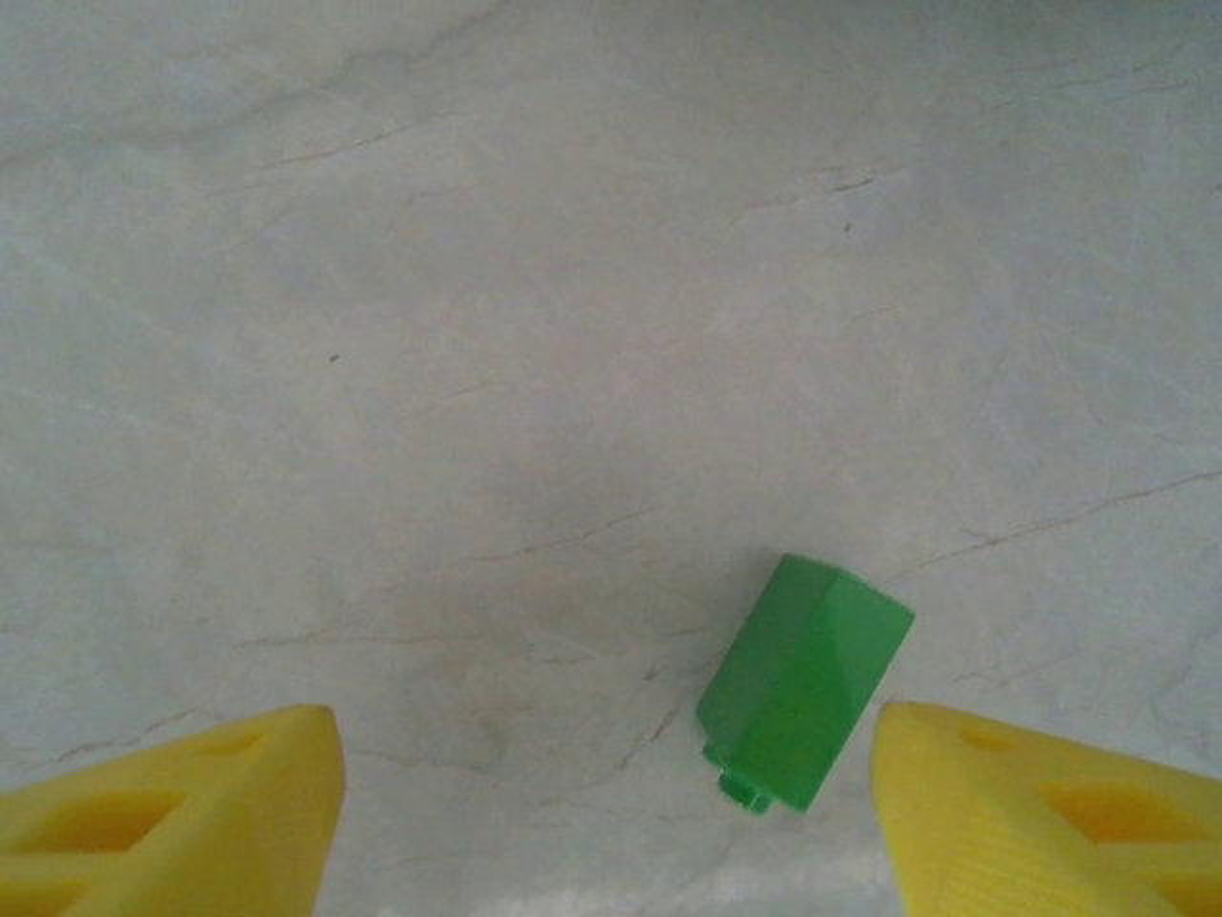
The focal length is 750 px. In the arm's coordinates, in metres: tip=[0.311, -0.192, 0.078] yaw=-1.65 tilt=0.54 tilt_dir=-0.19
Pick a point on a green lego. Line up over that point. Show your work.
Green lego: pixel (778, 711)
Spot straight below the gripper: (585, 660)
Error right in the image ≈ 0.029 m
Error up in the image ≈ -0.004 m
Image right, in the arm's axes = (cos(yaw), sin(yaw)) = (cos(-1.65), sin(-1.65)) = (-0.079, -0.997)
Image up, in the arm's axes = (-sin(yaw), cos(yaw)) = (0.997, -0.079)
Move = error right * image right + error up * image up = 0.029 * (-0.079, -0.997) + (-0.004) * (0.997, -0.079) = (-0.006, -0.029) m
New position = tip + move = (0.311, -0.192) + (-0.006, -0.029) = (0.305, -0.221) m
Distance to move = sqrt((-0.006)^2 + (-0.029)^2) = 0.030 m
Lined up before the move (within 0.02 m)? 0.030 >= 0.02, so no
